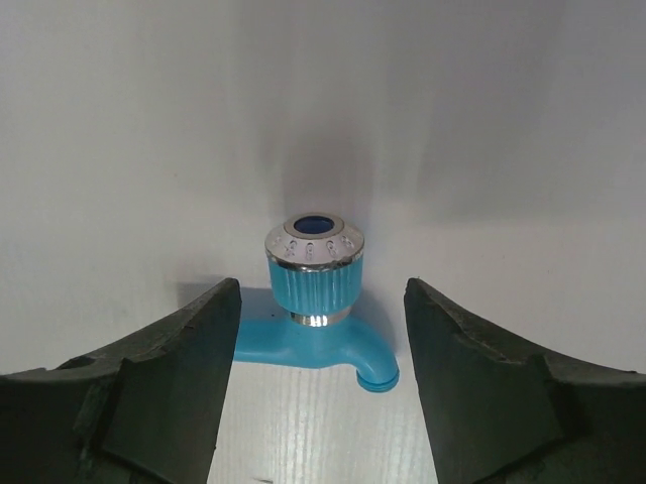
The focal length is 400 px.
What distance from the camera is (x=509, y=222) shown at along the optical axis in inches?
6.70

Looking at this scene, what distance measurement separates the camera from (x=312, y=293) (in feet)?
0.487

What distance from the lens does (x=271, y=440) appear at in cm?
22.3

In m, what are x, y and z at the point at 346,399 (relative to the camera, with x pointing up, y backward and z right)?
(-0.084, -0.209, 0.011)

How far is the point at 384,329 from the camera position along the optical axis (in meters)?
0.193

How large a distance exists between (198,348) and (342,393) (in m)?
0.129

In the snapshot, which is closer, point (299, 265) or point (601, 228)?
point (299, 265)

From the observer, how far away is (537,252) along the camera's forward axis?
0.174 m

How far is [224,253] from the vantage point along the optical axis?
0.605 feet

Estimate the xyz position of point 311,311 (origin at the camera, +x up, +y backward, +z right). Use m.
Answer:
(-0.027, -0.153, -0.006)

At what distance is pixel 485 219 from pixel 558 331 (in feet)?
0.228

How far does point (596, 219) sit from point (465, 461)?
130mm

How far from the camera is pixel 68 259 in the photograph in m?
0.191

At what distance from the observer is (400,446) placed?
8.59 inches

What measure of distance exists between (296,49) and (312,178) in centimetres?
5.1

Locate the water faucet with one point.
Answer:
(315, 277)

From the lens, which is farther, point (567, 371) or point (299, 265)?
point (299, 265)

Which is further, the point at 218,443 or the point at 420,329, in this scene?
the point at 218,443
